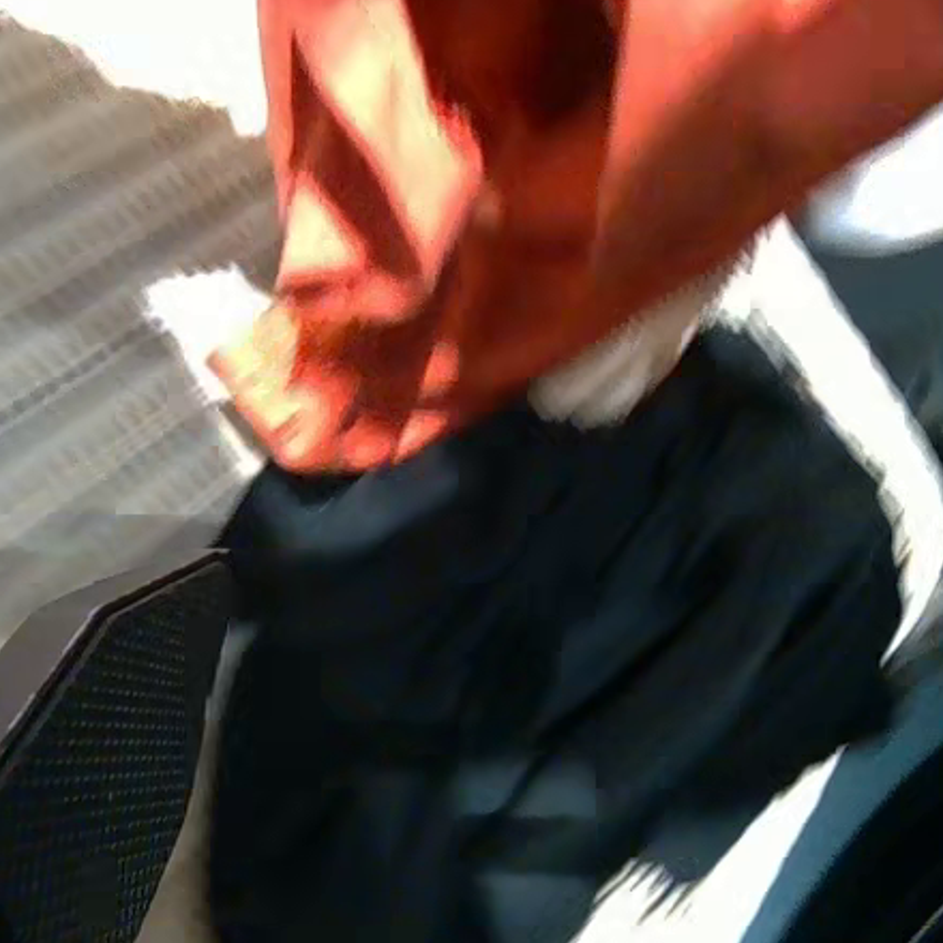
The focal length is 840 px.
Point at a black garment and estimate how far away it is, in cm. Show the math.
Position in the image: (549, 652)
Edge pixels: (217, 781), (897, 573)
Apparent size = sqrt((897 - 217)^2 + (781 - 573)^2) = 711 px
True size: about 22.2 cm
Distance = focal length * true size / apparent size = 840 * 22.2 / 711 = 26.2 cm
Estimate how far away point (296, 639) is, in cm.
23.0
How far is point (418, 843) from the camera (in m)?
0.23
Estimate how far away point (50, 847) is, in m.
0.07
